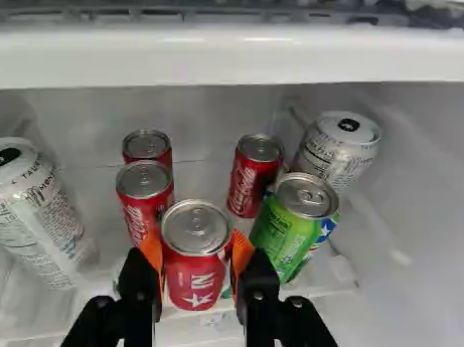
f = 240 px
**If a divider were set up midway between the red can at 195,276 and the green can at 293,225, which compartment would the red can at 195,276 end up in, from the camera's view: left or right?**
left

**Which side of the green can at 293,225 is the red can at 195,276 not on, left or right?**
right

